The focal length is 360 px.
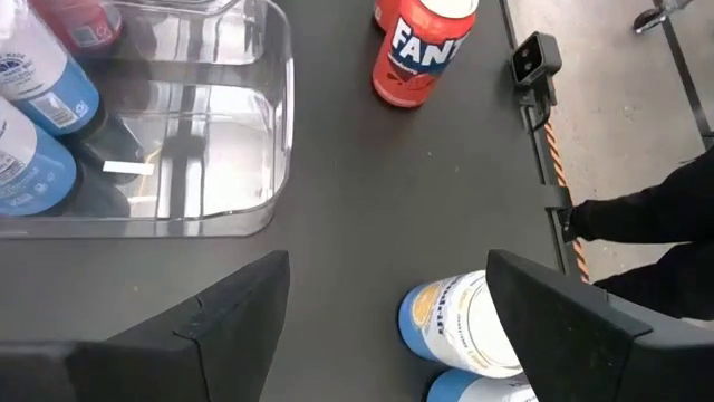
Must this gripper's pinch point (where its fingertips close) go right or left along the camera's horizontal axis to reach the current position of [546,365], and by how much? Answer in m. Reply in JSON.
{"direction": "right", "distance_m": 0.031}

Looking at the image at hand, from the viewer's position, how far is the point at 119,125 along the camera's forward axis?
319mm

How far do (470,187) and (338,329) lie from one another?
195 millimetres

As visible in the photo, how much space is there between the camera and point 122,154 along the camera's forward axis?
31.2 cm

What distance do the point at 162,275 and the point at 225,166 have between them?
106mm

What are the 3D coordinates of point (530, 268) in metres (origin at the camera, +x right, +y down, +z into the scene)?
(0.042, 0.016, 0.088)

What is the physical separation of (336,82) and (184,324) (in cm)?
35.0

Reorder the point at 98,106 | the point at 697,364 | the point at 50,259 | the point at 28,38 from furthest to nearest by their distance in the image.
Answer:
1. the point at 98,106
2. the point at 50,259
3. the point at 28,38
4. the point at 697,364

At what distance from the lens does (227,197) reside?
12.62 inches

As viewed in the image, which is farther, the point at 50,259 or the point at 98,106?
the point at 98,106

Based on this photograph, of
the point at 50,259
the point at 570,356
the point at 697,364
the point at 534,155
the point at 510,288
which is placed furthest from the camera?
the point at 534,155

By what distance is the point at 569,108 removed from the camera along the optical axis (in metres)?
1.61

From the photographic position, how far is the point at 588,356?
6.6 cm

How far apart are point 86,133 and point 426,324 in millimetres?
319

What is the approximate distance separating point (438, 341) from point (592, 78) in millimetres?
1941

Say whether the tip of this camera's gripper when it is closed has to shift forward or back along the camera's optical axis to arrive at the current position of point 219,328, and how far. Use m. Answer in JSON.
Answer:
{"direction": "back", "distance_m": 0.044}

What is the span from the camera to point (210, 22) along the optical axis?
29.8 centimetres

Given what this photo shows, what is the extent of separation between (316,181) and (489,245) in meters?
0.18

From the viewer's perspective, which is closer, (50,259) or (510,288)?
(510,288)

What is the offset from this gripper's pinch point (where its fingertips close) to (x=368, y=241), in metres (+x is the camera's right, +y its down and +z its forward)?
(-0.002, 0.015, 0.226)

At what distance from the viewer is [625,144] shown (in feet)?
5.30

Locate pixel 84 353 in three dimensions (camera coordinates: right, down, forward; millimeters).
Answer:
(-30, 16, 38)

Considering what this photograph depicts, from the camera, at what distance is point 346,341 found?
0.31 meters

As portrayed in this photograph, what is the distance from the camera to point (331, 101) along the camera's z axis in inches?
14.65

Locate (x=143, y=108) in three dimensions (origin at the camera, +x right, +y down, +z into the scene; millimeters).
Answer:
(-198, -87, 327)

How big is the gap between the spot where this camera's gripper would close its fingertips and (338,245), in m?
0.22

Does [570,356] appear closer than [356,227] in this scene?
Yes
